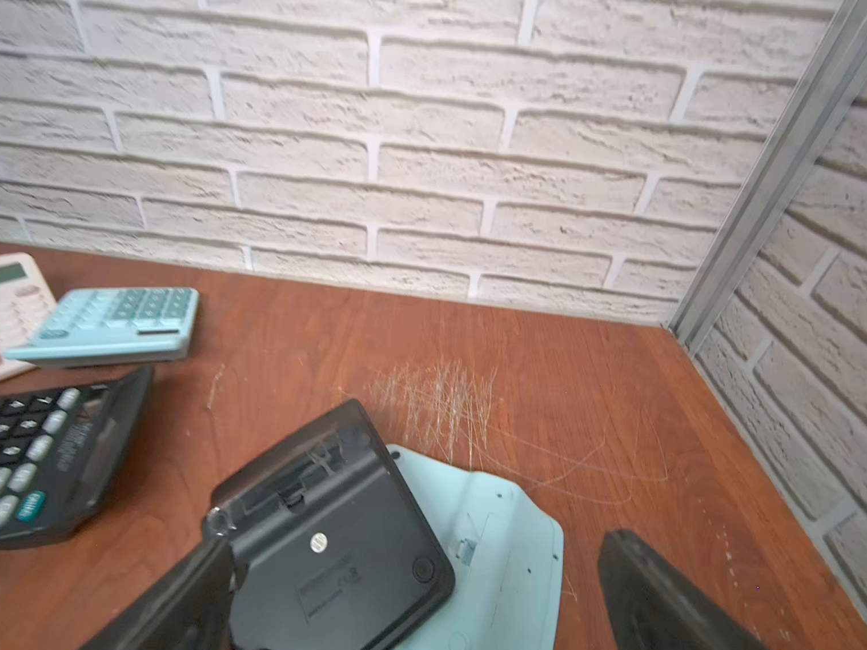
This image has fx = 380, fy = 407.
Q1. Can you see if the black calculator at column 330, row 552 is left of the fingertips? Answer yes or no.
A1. yes

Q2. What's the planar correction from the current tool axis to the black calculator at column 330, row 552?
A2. left by 5.2 centimeters, then down by 11.1 centimeters

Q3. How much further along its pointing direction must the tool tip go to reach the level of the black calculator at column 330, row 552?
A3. approx. 8.0 centimeters

